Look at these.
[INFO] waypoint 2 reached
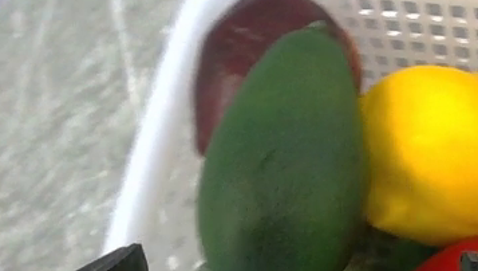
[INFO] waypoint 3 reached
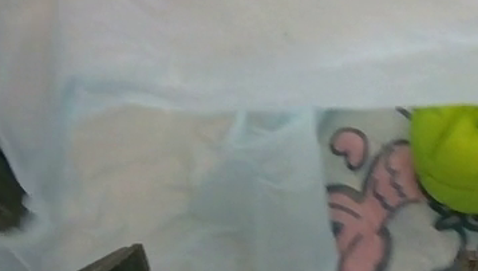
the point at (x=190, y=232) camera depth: 0.296 m
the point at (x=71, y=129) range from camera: 0.334 m
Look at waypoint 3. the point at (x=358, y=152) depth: 0.287 m
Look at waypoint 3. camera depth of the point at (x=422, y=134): 0.223 m
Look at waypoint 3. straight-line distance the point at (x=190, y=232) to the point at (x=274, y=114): 0.074 m
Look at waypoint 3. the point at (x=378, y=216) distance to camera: 0.269 m
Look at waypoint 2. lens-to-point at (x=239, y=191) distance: 0.187 m
